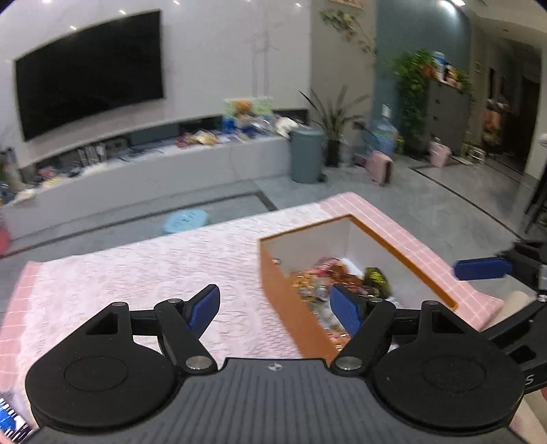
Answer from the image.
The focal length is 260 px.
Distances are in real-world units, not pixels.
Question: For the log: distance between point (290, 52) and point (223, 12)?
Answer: Around 0.65 meters.

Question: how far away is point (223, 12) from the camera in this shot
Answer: The depth is 1.35 meters.

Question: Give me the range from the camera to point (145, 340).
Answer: That's 0.37 meters.

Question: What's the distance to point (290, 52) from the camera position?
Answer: Close to 1.73 meters.

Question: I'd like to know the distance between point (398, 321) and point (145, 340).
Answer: I'd say 0.42 meters.

